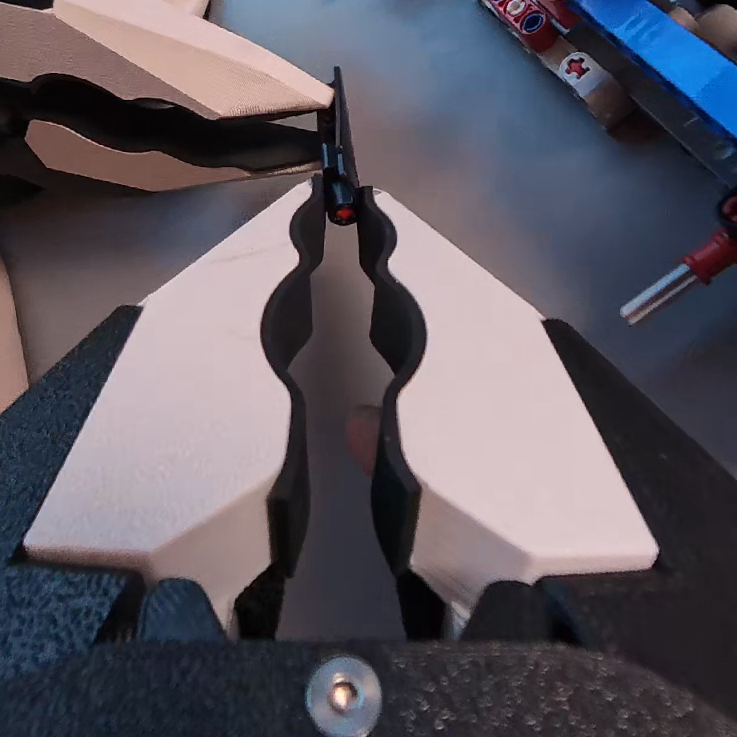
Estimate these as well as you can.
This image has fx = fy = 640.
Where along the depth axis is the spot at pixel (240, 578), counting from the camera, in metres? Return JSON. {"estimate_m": 0.08}
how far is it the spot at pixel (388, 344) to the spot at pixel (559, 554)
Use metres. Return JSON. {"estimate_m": 0.05}
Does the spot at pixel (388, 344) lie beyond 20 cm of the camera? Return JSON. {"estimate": false}
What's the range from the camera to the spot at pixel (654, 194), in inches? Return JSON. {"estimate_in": 6}
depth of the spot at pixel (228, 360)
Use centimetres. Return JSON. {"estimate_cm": 9}
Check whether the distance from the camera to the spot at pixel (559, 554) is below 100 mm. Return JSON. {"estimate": true}
